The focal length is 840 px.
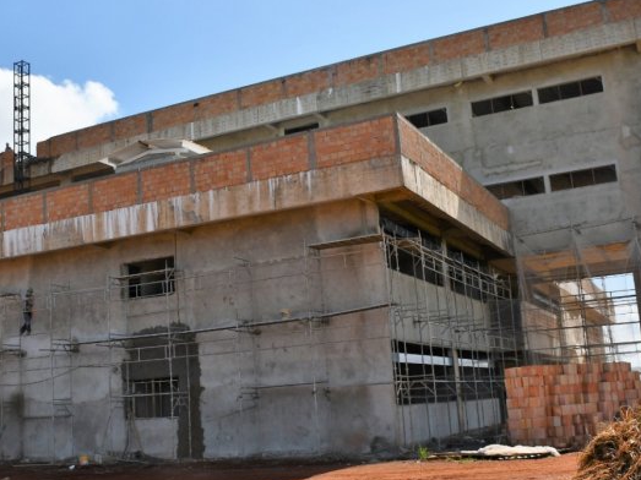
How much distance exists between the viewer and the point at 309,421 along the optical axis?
1887 centimetres

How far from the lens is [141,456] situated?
812 inches

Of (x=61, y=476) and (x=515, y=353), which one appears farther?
(x=515, y=353)

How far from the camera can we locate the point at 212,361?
1996cm

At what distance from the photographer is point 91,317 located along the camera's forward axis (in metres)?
21.7

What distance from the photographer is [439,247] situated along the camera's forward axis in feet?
79.0

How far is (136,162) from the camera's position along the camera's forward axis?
24.2 meters

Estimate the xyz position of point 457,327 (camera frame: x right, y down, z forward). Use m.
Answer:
(3.80, 2.44, 23.92)

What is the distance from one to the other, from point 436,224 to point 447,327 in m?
2.83

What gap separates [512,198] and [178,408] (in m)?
13.2

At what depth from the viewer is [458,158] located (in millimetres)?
28366

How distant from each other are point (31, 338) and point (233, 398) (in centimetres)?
670

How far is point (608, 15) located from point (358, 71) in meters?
8.09

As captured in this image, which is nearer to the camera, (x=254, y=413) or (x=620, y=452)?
(x=620, y=452)

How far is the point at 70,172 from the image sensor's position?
34461 millimetres

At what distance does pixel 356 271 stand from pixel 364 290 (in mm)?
489

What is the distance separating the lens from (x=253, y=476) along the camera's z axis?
1598 centimetres

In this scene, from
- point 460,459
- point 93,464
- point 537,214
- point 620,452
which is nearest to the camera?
point 620,452

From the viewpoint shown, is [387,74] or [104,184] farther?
[387,74]

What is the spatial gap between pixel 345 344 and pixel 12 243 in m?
10.1

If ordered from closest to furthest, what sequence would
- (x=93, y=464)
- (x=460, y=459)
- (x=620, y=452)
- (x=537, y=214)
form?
(x=620, y=452) < (x=460, y=459) < (x=93, y=464) < (x=537, y=214)

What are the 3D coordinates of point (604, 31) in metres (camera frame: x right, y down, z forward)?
(8.58, -6.36, 26.28)

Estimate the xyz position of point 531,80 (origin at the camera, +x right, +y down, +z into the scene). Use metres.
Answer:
(6.75, -5.17, 27.70)
